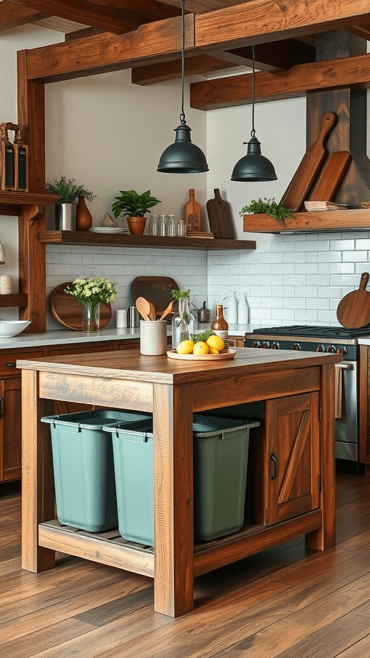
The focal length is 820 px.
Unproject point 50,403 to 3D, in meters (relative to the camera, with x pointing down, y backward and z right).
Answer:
(0.37, -4.05, -0.67)

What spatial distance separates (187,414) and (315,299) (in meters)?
3.80

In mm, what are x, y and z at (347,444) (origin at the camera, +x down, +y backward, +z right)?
(854, -6008, 1194)

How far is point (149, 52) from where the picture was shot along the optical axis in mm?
5035

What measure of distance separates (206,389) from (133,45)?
2.62 meters

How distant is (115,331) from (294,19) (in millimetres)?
2890

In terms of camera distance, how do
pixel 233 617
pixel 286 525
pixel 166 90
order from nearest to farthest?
1. pixel 233 617
2. pixel 286 525
3. pixel 166 90

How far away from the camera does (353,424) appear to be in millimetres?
5957

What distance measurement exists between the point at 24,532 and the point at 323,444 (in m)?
1.56

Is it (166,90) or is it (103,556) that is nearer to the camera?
(103,556)

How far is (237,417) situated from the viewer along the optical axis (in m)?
4.04

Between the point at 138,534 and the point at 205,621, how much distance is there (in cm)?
52

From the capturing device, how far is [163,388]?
11.0ft

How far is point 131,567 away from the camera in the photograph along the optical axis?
11.7 ft

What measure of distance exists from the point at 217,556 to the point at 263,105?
4.79 m

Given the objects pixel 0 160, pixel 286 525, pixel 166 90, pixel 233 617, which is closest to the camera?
pixel 233 617

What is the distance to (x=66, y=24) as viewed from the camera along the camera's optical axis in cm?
614

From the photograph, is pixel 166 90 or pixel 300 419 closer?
pixel 300 419

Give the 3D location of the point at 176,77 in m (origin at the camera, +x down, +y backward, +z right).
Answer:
(-2.10, -6.82, -0.07)

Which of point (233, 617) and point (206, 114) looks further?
point (206, 114)

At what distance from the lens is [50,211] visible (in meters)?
6.35

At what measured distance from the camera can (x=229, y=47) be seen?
4.83 m

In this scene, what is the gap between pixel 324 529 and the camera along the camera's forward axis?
4.20 metres
